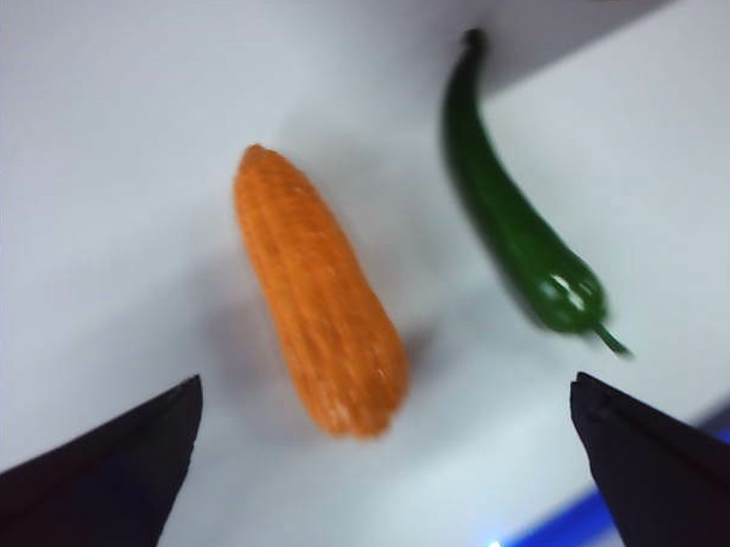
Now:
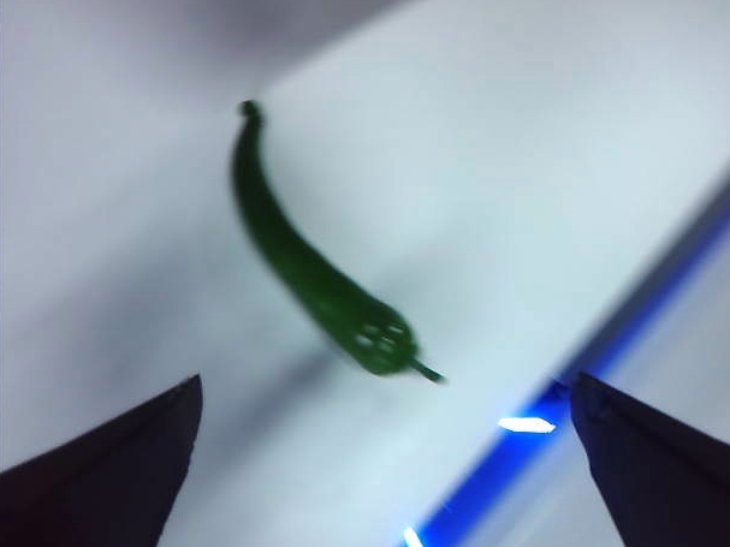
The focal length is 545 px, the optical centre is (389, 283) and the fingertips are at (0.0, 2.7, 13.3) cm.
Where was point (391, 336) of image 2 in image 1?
[580, 294]
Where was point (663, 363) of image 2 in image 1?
out of view
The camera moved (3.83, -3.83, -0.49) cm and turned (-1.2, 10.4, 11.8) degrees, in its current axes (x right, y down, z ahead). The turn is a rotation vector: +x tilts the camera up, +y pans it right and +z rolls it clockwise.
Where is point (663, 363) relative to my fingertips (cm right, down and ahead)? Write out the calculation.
Match in image 1: out of view, so can't triangulate
Estimated depth ≈ 31.4 cm
Right of the camera = (x - centre x) * depth / focal length = (663 - 389) * 31.4 / 545 = 15.8 cm
Down from the camera = (y - centre y) * depth / focal length = (363 - 283) * 31.4 / 545 = 4.6 cm
Offset = (right, down, depth) - fingertips = (15.8, 4.6, 31.4) - (0.0, 2.7, 13.3) = (15.8, 1.9, 18.1) cm
Would the fingertips close on that exact spot? no
